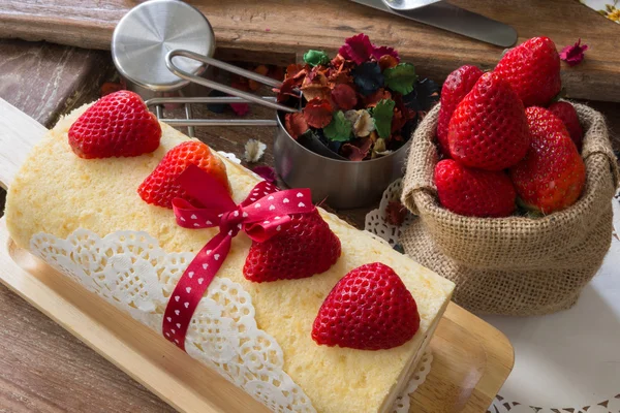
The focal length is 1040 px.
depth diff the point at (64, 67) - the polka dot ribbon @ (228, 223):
0.14 meters
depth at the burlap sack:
0.46 meters
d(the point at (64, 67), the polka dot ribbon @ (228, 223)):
0.19 meters
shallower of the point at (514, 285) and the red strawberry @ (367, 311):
The red strawberry @ (367, 311)
